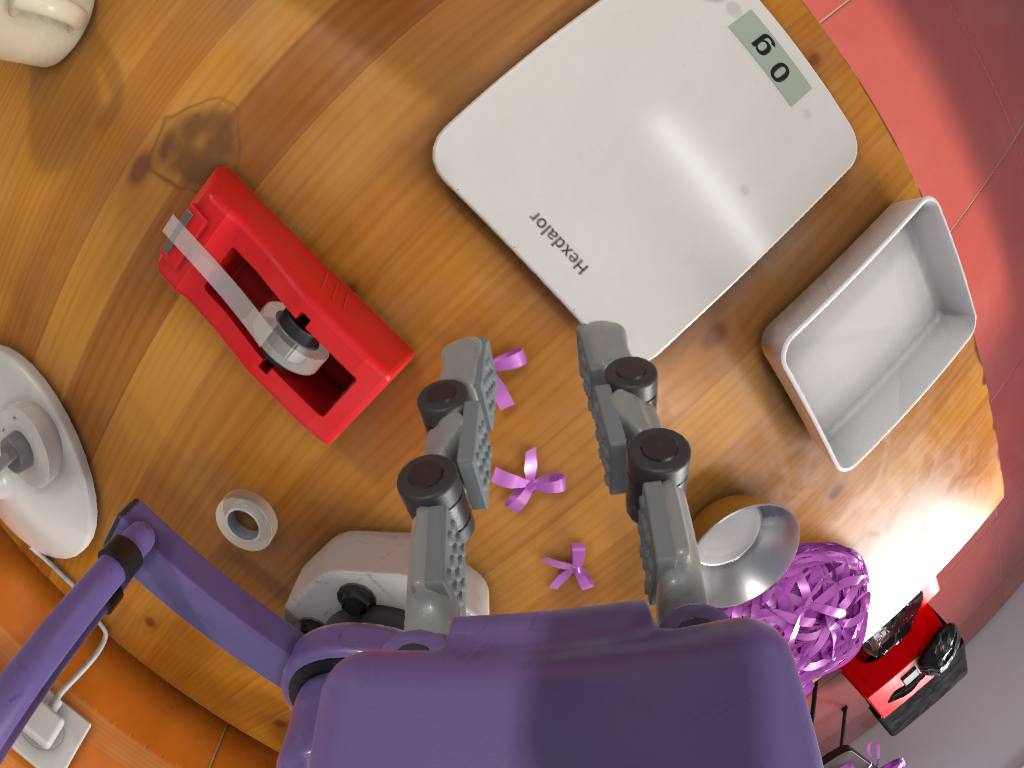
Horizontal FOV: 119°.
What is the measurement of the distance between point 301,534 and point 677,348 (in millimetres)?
283

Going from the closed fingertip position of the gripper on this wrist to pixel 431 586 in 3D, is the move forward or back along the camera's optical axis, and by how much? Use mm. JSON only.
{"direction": "back", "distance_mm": 52}

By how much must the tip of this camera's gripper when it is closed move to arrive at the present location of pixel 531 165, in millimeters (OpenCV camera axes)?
(3, -111, 104)

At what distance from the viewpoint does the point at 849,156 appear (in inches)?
9.24

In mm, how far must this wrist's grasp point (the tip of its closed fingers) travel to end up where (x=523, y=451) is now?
179

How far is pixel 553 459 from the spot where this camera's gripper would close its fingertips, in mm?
184

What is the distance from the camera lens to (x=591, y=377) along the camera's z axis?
12.0 cm

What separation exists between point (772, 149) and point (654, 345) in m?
0.14

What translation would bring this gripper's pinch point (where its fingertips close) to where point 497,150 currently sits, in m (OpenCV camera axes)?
(-0.014, -0.119, 0.101)

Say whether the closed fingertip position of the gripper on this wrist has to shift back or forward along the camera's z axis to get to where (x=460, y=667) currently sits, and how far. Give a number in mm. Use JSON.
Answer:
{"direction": "back", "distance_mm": 77}

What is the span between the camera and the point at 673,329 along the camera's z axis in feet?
0.87

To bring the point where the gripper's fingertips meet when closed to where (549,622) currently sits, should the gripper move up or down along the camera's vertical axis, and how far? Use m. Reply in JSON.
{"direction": "down", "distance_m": 0.032}

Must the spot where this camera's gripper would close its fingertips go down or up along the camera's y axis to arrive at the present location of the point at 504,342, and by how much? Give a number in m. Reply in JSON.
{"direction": "up", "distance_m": 0.024}

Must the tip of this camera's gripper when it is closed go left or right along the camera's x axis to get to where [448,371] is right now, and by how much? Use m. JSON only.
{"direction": "left", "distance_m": 0.023}

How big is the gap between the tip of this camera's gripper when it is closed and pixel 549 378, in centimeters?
16.1

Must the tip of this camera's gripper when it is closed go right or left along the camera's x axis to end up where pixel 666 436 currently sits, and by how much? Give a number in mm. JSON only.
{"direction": "right", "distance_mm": 24}

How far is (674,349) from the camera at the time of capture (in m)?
0.29

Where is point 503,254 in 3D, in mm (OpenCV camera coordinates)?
(-5, -71, 266)

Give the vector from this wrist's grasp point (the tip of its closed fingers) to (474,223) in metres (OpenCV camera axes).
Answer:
(-0.027, -0.088, 0.130)

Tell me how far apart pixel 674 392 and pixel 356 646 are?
24.0cm
